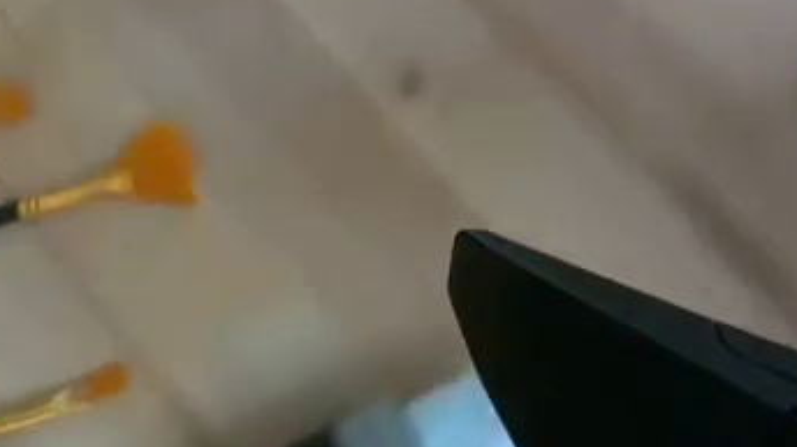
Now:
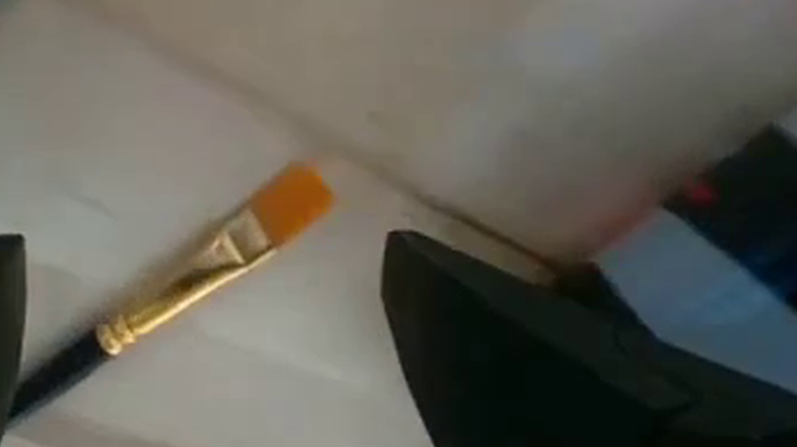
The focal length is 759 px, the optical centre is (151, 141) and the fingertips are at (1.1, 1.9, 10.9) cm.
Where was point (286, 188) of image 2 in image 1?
[108, 371]
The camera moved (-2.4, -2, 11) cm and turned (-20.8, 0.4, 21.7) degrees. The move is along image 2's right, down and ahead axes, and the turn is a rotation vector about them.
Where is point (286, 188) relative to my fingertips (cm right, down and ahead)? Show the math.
Same point in image 1: (108, 371)
Lens distortion: small
Corrected for the turn = (108, 371) rotated by (20.8, -0.4, -21.7) degrees = (138, 96)
Shift in x = 138 - 286 = -148 px
Pixels from centre = 138 - 151 = -13 px
Depth = (focal length * move right - pixels from centre * move ahead) / shift = (759 * (-2.4) - (-13) * 11) / (-148) = (-1821.6 - (-143)) / (-148) = -1678.6 / (-148) = 11.3 cm
Right of the camera = (x - centre x) * depth / focal length = (286 - 151) * 11.3 / 759 = 2.0 cm
Down from the camera = (y - centre y) * depth / focal length = (188 - 141) * 11.3 / 759 = 0.7 cm
Offset = (right, down, depth) - fingertips = (2.0, 0.7, 11.3) - (1.1, 1.9, 10.9) = (0.9, -1.2, 0.4) cm
Between the fingers? maybe
